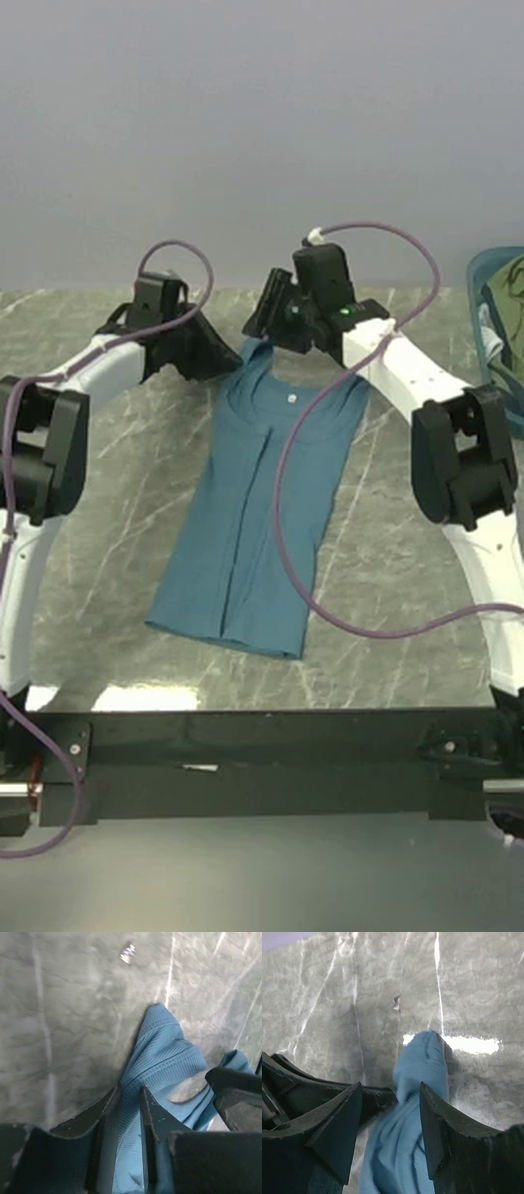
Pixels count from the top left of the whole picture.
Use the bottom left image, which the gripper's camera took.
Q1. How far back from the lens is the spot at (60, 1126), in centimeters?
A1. About 7.7 centimeters

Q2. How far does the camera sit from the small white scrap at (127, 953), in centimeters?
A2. About 13.0 centimeters

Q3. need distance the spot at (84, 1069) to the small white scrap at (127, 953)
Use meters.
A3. About 0.076 meters

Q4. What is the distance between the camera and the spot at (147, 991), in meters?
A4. About 0.152 meters

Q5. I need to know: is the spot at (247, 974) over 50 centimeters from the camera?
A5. No

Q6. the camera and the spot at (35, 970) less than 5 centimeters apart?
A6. No

